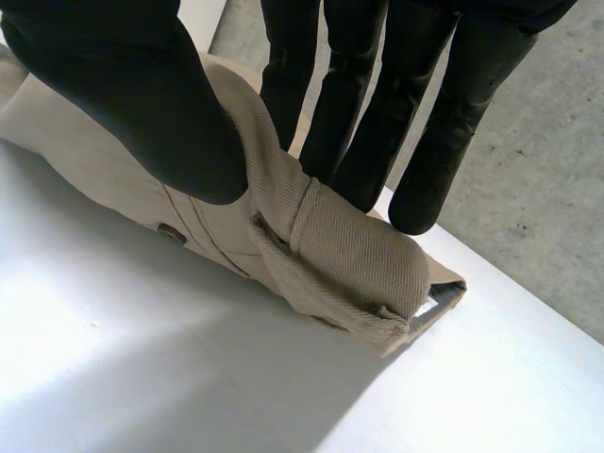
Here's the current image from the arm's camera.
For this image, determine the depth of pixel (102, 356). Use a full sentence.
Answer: Seen from the camera, pixel (102, 356) lies at a depth of 16.6 cm.
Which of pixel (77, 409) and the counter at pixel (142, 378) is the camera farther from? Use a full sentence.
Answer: Between pixel (77, 409) and the counter at pixel (142, 378), the object deeper in the scene is the counter at pixel (142, 378).
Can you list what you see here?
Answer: I see black robotic fingers, a tan piece of fabric with a button, a smooth white surface and a speckled grey surface.
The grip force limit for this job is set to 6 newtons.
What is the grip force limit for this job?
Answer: 6 newtons
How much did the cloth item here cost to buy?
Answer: I can't tell its price from a photo.
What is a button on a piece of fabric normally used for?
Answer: It is normally used to fasten parts of a garment together.
